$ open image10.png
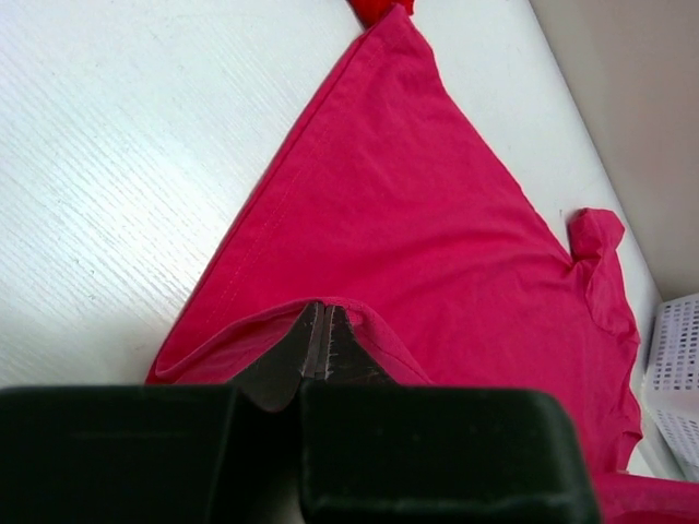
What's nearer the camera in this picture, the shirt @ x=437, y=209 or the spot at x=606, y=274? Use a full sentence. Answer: Looking at the shirt @ x=437, y=209 and the spot at x=606, y=274, what sits nearer the lens is the shirt @ x=437, y=209.
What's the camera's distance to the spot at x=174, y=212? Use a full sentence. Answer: The spot at x=174, y=212 lies at roughly 22.6 cm from the camera.
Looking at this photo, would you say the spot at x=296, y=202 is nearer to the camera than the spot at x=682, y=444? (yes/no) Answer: yes
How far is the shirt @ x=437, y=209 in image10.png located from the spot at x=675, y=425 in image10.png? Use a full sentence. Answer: In the real scene, the shirt @ x=437, y=209 in image10.png and the spot at x=675, y=425 in image10.png are separated by 56.2 cm, point to point.
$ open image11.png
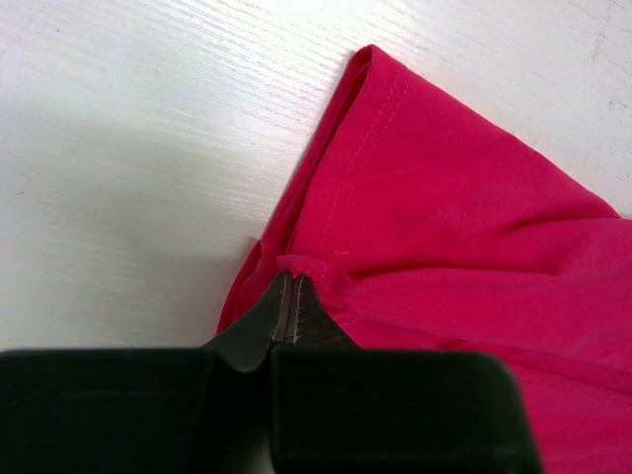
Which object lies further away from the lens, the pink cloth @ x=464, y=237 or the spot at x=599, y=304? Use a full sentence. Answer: Comparing the spot at x=599, y=304 and the pink cloth @ x=464, y=237, the more distant object is the spot at x=599, y=304.
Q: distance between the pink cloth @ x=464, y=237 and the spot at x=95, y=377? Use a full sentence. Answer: Measured in 3D, the distance from the pink cloth @ x=464, y=237 to the spot at x=95, y=377 is 18.1 cm.
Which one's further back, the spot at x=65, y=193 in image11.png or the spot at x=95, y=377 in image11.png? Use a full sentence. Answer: Comparing the spot at x=65, y=193 in image11.png with the spot at x=95, y=377 in image11.png, the object at greater depth is the spot at x=65, y=193 in image11.png.
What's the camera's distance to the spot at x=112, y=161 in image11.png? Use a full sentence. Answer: The distance between the lens and the spot at x=112, y=161 in image11.png is 14.9 cm.
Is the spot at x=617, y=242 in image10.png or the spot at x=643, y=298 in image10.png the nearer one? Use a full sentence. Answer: Of the spot at x=617, y=242 in image10.png and the spot at x=643, y=298 in image10.png, the shallower in depth is the spot at x=617, y=242 in image10.png.
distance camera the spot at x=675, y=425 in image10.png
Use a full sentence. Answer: From where the picture was taken, the spot at x=675, y=425 in image10.png is about 62.3 cm away.
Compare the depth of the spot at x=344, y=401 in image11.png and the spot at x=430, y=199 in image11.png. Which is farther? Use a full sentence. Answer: Of the spot at x=344, y=401 in image11.png and the spot at x=430, y=199 in image11.png, the one with the larger depth is the spot at x=430, y=199 in image11.png.
